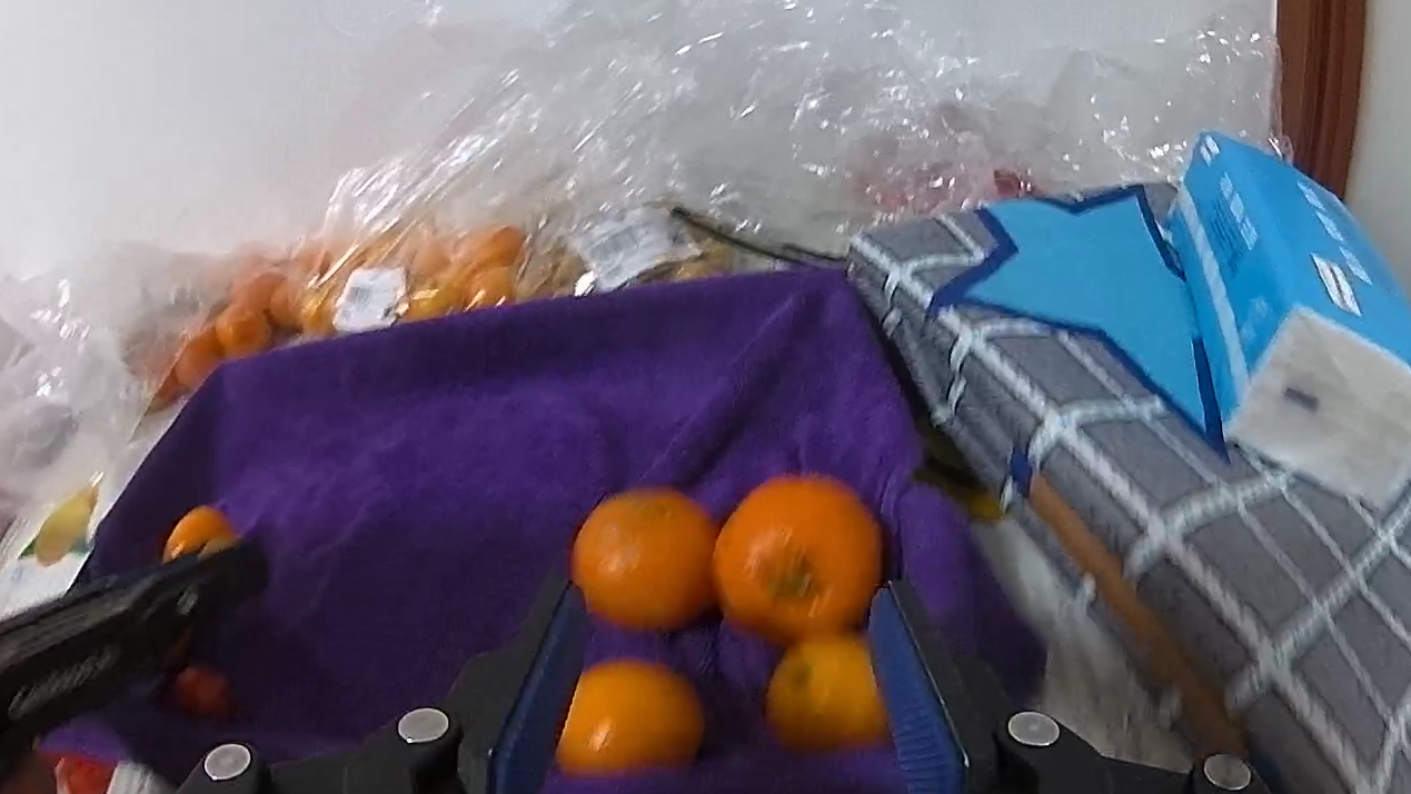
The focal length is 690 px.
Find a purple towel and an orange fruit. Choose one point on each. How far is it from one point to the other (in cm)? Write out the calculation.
Purple towel: at (415, 474), depth: about 25.8 cm
Orange fruit: at (798, 555), depth: about 15.7 cm
Offset across the image: about 14.4 cm
Depth offset = 25.8 - 15.7 = 10.1 cm
Total distance = sqrt(offset across the image^2 + depth offset^2) = sqrt(14.4^2 + 10.1^2) = 17.6 cm
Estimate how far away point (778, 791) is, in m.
0.121
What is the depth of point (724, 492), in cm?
22.4
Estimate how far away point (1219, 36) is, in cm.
32.7
